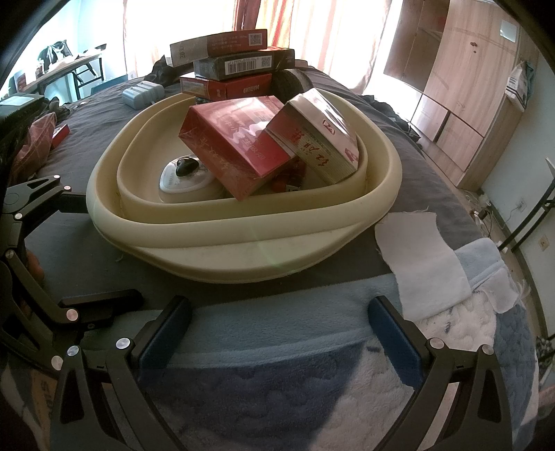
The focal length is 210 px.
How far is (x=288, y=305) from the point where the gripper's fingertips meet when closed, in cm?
0.8

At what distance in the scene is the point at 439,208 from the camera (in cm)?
21.0

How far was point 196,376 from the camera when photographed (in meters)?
0.10

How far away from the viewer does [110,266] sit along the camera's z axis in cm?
13.9

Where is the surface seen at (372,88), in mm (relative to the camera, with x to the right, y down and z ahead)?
(1159, -1903, 2110)

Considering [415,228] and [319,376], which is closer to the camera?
[319,376]

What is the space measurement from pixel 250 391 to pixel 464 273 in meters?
0.20

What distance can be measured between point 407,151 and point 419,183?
85 mm

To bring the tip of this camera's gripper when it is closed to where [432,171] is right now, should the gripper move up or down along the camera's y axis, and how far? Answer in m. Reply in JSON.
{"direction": "up", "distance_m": 0.137}

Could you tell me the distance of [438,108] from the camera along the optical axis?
4.744 feet

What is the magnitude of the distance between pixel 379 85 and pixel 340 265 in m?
2.90

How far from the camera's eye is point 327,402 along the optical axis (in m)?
0.10

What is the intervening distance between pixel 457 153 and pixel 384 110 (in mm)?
834

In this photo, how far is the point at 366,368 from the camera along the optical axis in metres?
0.11

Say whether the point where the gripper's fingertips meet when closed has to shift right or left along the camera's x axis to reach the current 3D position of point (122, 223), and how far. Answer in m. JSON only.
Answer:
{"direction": "left", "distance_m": 0.091}

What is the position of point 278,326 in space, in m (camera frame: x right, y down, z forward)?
(-0.002, 0.053, 0.123)

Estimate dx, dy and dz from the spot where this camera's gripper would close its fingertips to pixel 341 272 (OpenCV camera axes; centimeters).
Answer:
(4.3, -1.1, 2.3)

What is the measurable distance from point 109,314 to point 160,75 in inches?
24.86

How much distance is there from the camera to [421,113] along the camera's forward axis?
1.67 meters

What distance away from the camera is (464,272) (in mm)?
150

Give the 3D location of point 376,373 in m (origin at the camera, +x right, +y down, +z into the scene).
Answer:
(0.060, 0.086, 0.108)

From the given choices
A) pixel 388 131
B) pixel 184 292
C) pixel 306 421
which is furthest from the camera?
pixel 388 131

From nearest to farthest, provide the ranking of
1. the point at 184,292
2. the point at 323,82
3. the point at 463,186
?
the point at 184,292
the point at 323,82
the point at 463,186

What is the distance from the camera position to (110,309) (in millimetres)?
105

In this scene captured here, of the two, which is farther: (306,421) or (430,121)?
(430,121)

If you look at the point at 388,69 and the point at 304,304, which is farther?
the point at 388,69

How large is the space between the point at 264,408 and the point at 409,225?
196mm
